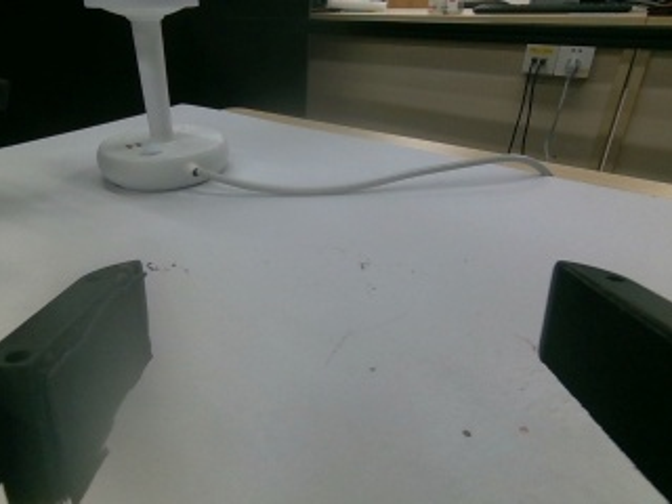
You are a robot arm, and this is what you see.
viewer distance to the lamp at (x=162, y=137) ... 40 centimeters
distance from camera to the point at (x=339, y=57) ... 162 centimeters
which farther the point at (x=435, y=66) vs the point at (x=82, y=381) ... the point at (x=435, y=66)
